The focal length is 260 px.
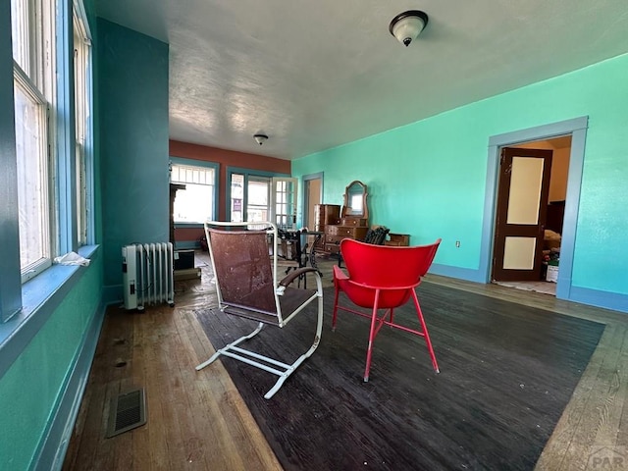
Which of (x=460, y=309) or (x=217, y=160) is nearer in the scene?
(x=460, y=309)

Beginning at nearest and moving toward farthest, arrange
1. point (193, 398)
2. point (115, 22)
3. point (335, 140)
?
point (193, 398) → point (115, 22) → point (335, 140)

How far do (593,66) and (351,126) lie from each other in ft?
10.9

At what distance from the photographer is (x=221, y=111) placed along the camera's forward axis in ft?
15.2

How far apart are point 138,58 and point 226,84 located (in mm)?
1170

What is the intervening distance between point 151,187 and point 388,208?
429 centimetres

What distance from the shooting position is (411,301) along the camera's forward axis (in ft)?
10.2

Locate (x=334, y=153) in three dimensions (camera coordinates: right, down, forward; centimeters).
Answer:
(53, -215, 686)

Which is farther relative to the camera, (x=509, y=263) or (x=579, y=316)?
(x=509, y=263)

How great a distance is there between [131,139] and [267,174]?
5455 millimetres

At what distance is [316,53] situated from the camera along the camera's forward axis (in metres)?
2.89

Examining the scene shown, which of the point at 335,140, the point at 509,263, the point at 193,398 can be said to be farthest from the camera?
the point at 335,140

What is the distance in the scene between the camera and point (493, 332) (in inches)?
90.6

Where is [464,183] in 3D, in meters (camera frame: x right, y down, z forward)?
(2.45, -0.86, 4.25)

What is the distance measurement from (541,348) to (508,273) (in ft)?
8.51

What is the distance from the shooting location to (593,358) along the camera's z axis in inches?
74.0

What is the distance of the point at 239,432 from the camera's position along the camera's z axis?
1.16 meters

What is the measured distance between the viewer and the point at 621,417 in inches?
51.8

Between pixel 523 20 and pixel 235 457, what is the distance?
3747mm

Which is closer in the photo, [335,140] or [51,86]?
[51,86]

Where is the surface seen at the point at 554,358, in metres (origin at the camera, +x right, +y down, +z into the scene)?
(1.73, 0.88, 1.87)

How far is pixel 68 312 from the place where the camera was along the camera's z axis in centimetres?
128

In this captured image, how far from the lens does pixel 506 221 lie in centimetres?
409
